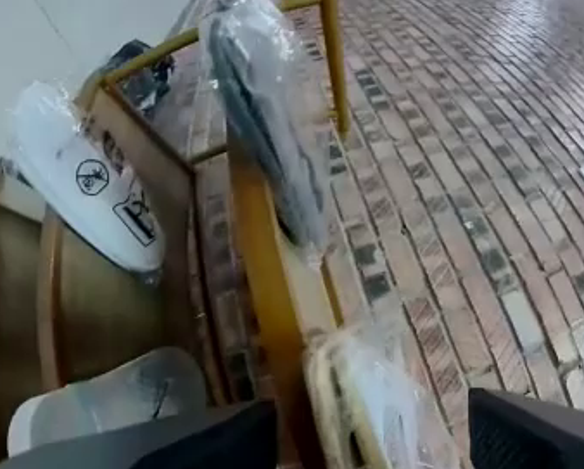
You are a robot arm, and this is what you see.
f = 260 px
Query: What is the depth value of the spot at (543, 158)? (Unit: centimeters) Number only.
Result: 45.9
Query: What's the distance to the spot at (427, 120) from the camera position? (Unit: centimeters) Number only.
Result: 61.0
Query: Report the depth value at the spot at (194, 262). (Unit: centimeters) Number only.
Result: 51.3
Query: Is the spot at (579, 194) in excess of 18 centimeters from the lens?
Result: yes
